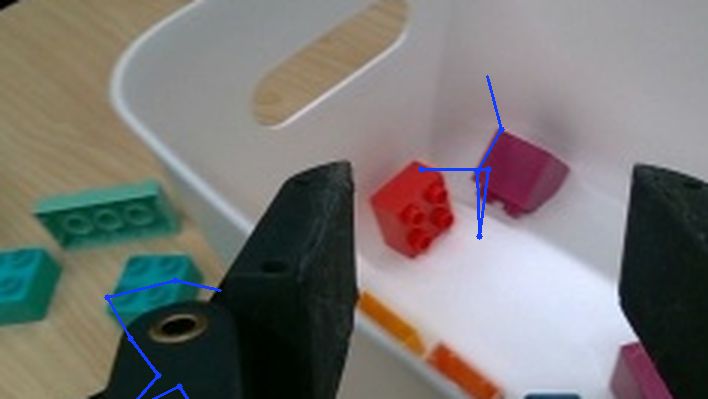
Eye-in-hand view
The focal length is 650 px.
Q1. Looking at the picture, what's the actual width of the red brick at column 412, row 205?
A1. Approx. 38 mm

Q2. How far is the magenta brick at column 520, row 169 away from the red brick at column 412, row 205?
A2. Approx. 55 mm

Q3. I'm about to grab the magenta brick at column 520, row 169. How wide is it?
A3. Approx. 38 mm

